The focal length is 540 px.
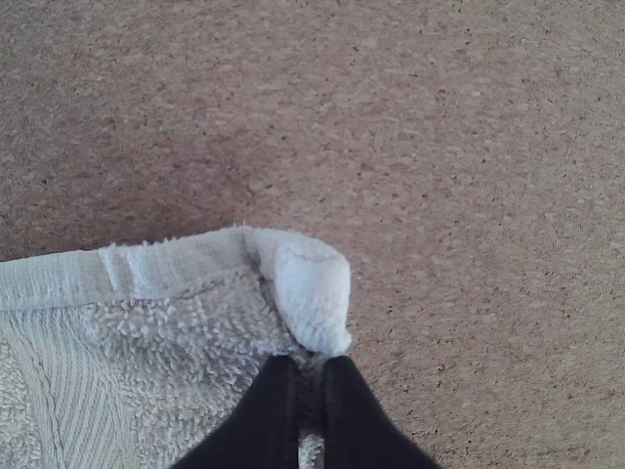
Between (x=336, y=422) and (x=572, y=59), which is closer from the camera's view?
(x=336, y=422)

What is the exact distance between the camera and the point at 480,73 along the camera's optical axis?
99 millimetres

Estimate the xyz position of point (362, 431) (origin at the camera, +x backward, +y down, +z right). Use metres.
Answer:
(-0.062, 0.022, 0.005)

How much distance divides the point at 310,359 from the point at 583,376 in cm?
6.7

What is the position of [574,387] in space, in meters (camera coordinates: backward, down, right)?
(-0.113, 0.034, 0.062)

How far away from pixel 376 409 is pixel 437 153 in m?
0.05

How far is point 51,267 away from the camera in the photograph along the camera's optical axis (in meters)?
0.10

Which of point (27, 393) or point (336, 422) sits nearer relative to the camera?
point (336, 422)

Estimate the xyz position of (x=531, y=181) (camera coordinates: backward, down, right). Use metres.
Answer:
(-0.104, -0.014, 0.044)

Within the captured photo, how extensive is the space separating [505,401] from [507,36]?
80 mm

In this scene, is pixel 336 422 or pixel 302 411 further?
pixel 302 411

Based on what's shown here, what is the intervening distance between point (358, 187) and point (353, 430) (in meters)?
0.05

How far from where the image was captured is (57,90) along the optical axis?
0.10 meters

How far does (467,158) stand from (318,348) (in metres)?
0.05

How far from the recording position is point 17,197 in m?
0.10

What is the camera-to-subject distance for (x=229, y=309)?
101mm

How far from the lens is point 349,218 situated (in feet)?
0.34

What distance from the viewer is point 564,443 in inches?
4.54

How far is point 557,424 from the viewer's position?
0.11 metres

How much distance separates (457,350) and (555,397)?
3.1 centimetres

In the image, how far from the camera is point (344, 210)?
4.03 inches
